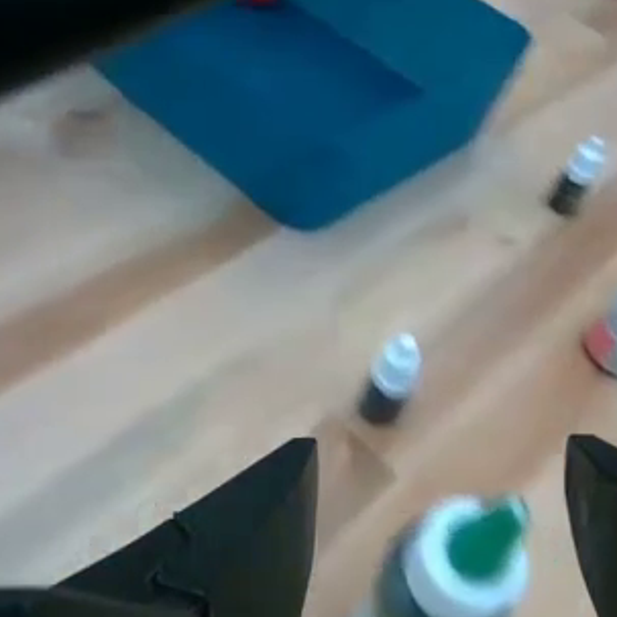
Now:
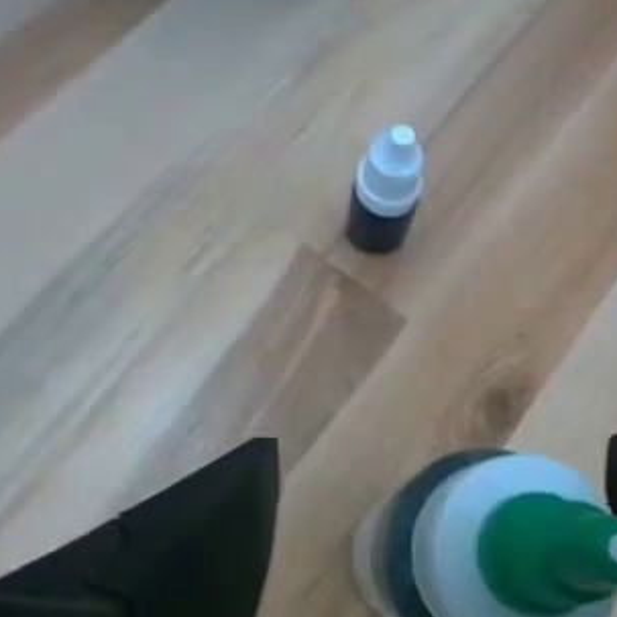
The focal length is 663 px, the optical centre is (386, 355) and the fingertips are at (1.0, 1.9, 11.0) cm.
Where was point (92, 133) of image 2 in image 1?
[187, 325]
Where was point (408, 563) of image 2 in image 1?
[402, 579]
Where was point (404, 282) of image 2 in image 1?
[398, 447]
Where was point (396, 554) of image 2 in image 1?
[392, 579]
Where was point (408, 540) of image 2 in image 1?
[400, 565]
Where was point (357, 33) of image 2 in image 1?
[380, 280]
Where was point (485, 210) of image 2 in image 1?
[460, 405]
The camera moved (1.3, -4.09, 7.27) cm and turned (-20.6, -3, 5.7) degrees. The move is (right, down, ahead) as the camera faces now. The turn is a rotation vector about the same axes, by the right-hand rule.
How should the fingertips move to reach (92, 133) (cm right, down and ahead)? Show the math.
In image 1: (187, 325)
Lens distortion: small
With the camera's turn undone = (187, 325) rotated by (20.6, 3, -5.7) degrees = (196, 94)
Parallax in x = 196 - 92 = 104 px
Pixels from centre = 196 - 386 = -190 px
Depth = (focal length * move right - pixels from centre * move ahead) / parallax = (663 * 1.3 - (-190) * 7.27) / 104 = (861.9 - (-1381.3)) / 104 = 2243.2 / 104 = 21.6 cm
Right of the camera = (x - centre x) * depth / focal length = (92 - 386) * 21.6 / 663 = -9.6 cm
Down from the camera = (y - centre y) * depth / focal length = (133 - 355) * 21.6 / 663 = -7.2 cm
From the fingertips = (right, down, depth) - fingertips = (-9.6, -7.2, 21.6) - (1.0, 1.9, 11.0) = (-10.6, -9.1, 10.6) cm
Between the fingers? no
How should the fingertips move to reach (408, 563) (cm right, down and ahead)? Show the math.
In image 1: (402, 579)
Lens distortion: small
With the camera's turn undone = (402, 579) rotated by (20.6, 3, -5.7) degrees = (445, 329)
Parallax in y = 329 - 563 = -234 px
Pixels from centre = 329 - 355 = -26 px
Depth = (focal length * move down - pixels from centre * move ahead) / parallax = (663 * (-4.09) - (-26) * 7.27) / (-234) = (-2711.67 - (-189.02)) / (-234) = -2522.65 / (-234) = 10.8 cm
Right of the camera = (x - centre x) * depth / focal length = (408 - 386) * 10.8 / 663 = 0.4 cm
Down from the camera = (y - centre y) * depth / focal length = (563 - 355) * 10.8 / 663 = 3.4 cm
From the fingertips = (right, down, depth) - fingertips = (0.4, 3.4, 10.8) - (1.0, 1.9, 11.0) = (-0.6, 1.5, -0.2) cm
Between the fingers? maybe
